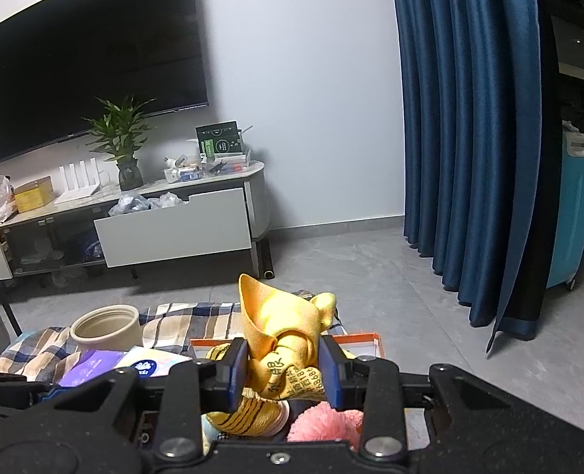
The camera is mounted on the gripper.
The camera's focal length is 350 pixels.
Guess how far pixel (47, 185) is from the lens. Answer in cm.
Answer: 152.7 centimetres
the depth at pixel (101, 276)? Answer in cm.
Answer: 165.3 centimetres
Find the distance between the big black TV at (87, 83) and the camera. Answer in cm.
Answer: 138.0 centimetres
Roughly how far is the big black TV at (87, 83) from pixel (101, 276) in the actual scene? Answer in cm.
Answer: 99.6 centimetres
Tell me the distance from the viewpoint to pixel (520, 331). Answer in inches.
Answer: 35.3 inches
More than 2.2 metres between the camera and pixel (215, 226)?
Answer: no
